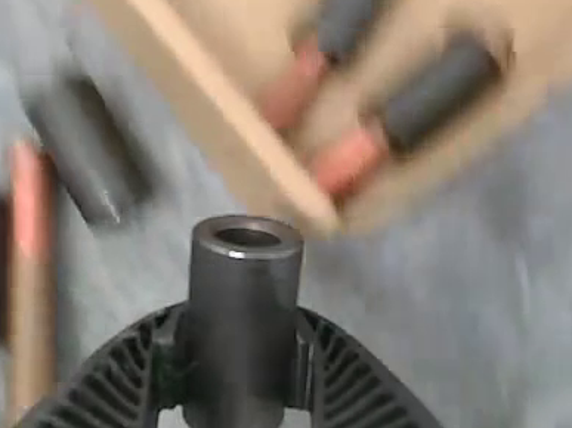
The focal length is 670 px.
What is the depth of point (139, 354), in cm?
11.0
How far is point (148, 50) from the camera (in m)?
0.16
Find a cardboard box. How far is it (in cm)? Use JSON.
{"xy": [166, 40], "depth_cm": 14.1}
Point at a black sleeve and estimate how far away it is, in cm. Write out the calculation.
Pixel: (241, 322)
Edge pixels: (180, 329), (296, 328)
Span in pixels = √((296 - 180)² + (329 - 328)²) = 116 px
Real span ≈ 2.0 cm
Depth = focal length · real span / span in pixels = 670 · 2.0 / 116 = 11.6 cm
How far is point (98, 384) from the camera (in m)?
0.10
